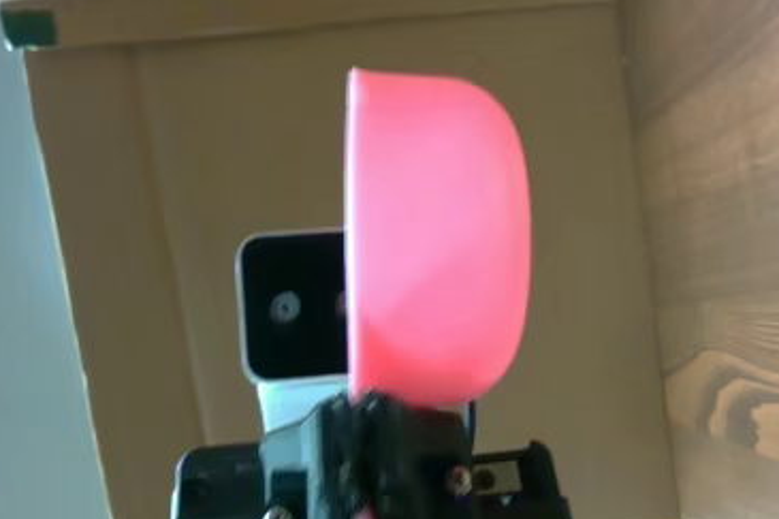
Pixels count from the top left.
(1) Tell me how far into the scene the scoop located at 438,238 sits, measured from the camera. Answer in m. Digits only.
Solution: 0.122
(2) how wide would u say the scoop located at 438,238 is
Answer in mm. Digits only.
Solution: 34
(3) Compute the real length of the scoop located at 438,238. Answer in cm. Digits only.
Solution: 6.2
